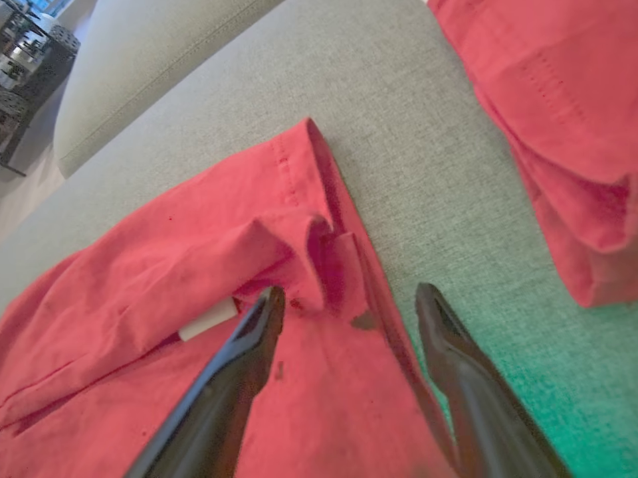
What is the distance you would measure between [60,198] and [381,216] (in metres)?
0.34

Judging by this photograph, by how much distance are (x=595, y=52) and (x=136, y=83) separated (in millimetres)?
539

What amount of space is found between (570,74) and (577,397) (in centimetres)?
8.9

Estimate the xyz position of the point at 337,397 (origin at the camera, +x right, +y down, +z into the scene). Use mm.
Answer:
(6, 51, 102)

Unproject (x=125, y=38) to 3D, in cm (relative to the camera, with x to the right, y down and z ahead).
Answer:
(-28.8, -29.9, 52.2)

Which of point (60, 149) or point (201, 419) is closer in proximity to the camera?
point (201, 419)

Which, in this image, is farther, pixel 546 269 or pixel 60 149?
pixel 60 149

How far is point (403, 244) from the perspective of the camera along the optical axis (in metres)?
0.12

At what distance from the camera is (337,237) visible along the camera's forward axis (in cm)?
12.3

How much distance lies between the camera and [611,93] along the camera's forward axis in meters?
0.08

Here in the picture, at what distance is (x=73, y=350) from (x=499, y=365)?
0.19m

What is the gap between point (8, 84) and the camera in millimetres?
2351

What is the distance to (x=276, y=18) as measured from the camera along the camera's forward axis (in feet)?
0.86

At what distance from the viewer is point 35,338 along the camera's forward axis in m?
0.18

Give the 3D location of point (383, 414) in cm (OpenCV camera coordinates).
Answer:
(2.0, 5.4, 9.5)

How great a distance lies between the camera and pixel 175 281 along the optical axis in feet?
0.42

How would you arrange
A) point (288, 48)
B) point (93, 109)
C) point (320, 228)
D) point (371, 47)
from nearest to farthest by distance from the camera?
point (320, 228) < point (371, 47) < point (288, 48) < point (93, 109)

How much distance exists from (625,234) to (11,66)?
3316 millimetres

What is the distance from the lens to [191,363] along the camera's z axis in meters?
0.14

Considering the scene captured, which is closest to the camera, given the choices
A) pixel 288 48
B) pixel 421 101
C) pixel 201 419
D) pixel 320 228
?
pixel 201 419

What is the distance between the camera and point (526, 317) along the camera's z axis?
0.09m

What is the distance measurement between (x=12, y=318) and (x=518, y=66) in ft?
0.88

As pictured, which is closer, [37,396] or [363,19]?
[37,396]
